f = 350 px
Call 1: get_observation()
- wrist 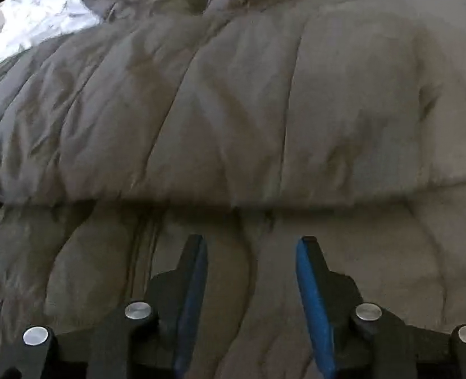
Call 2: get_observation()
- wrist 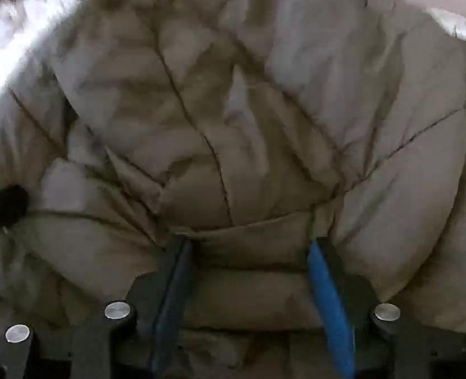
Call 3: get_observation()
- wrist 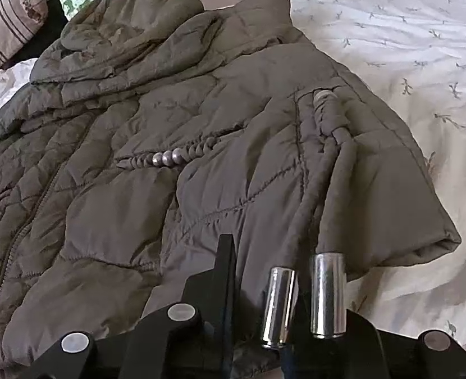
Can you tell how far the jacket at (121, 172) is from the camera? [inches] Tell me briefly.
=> Depth: 10.1 inches.
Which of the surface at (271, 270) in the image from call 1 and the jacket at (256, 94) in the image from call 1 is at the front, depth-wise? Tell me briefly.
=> Pretty sure it's the surface at (271, 270) in the image from call 1.
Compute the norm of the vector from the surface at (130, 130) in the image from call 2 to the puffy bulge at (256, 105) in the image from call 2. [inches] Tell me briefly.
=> Around 2.1 inches.
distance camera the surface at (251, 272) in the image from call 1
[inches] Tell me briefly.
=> 6.7 inches, roughly.
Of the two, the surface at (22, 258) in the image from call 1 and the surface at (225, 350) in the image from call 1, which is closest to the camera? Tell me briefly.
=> The surface at (225, 350) in the image from call 1 is nearer.
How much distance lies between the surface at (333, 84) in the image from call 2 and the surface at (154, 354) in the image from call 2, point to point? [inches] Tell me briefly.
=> approx 4.9 inches
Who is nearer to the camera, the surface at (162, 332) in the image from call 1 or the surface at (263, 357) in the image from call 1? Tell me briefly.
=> It looks like the surface at (162, 332) in the image from call 1 is nearer.
